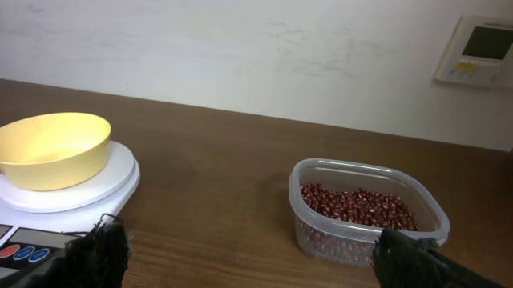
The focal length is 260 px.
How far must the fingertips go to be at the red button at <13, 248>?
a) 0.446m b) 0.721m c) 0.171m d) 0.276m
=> d
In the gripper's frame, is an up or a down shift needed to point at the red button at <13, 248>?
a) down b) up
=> a
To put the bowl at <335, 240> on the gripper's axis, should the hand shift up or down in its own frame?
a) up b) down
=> b
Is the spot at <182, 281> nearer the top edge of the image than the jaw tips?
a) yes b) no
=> b
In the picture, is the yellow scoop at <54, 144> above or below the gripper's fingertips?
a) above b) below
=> a
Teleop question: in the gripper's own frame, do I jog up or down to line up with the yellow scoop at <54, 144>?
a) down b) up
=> a
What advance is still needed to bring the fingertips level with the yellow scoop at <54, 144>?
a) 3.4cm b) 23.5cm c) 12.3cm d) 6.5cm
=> b
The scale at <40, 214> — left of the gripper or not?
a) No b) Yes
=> b
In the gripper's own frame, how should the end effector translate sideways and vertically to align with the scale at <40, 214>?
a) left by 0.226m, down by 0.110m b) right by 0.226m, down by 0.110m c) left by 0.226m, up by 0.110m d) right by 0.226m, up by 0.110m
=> a
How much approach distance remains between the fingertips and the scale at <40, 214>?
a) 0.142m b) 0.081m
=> a
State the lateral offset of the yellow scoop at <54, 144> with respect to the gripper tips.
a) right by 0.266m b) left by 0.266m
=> b
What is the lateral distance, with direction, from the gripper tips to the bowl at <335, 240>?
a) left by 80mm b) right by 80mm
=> b
